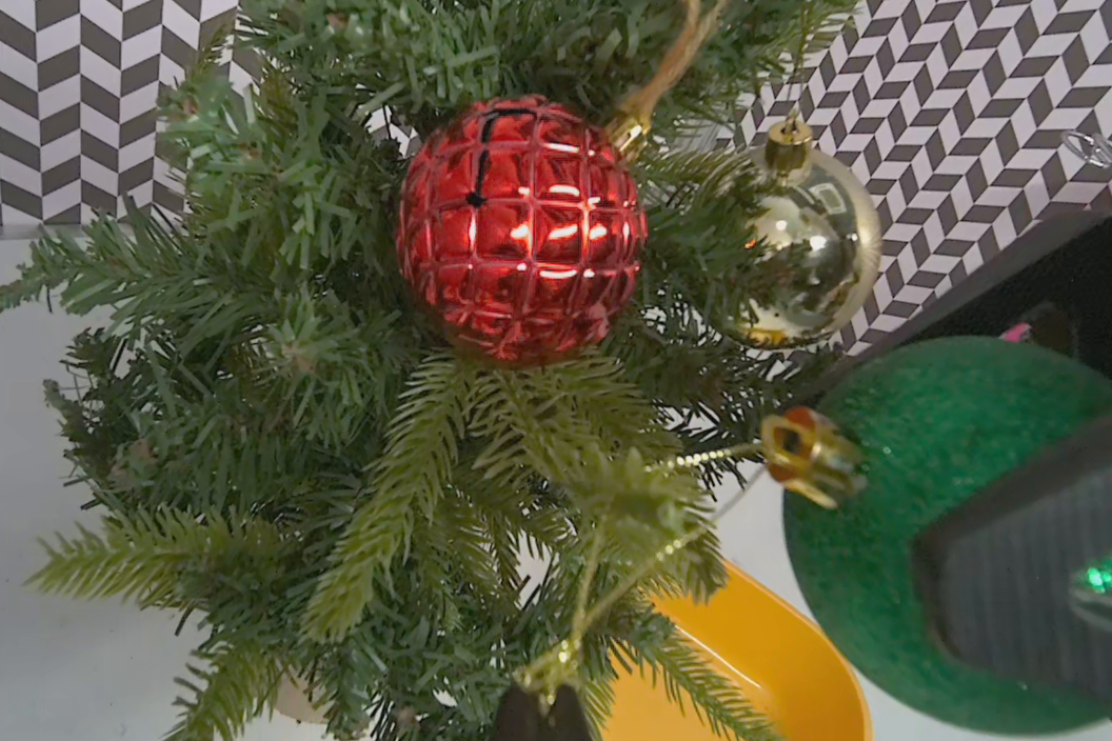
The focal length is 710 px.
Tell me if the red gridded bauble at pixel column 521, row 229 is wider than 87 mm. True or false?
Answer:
false
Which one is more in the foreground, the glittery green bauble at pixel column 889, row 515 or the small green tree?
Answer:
the glittery green bauble
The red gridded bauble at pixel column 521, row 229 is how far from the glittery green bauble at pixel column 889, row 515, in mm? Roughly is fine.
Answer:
78 mm
